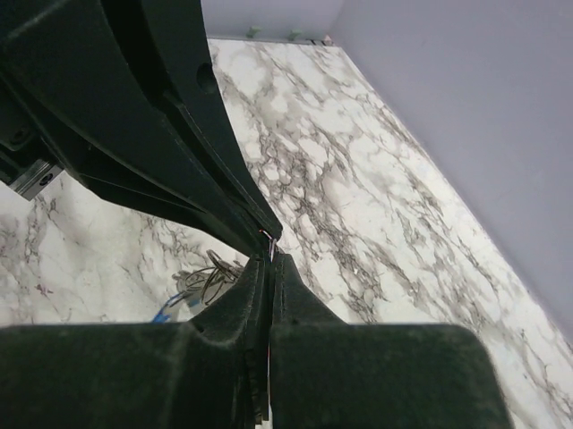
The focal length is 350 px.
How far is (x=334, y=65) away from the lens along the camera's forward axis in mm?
714

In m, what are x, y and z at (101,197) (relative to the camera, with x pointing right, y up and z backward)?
(-0.078, 0.008, -0.146)

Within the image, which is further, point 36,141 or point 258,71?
point 258,71

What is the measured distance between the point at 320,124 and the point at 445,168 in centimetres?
26.1

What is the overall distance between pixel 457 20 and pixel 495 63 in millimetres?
101

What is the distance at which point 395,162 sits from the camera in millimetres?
615

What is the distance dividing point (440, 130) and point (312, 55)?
289 millimetres

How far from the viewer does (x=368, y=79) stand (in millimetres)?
747

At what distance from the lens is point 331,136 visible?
58.2cm

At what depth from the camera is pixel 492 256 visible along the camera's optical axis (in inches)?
22.93

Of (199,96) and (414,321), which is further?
(414,321)

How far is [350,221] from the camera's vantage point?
19.47 inches

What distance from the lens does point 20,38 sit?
0.061m

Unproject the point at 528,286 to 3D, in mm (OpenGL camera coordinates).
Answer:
(398, -116, -577)

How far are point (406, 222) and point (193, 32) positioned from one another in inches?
19.39

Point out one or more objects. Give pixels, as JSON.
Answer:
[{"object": "blue key", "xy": [161, 316]}]

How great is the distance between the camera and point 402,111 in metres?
0.707

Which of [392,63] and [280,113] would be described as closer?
[280,113]
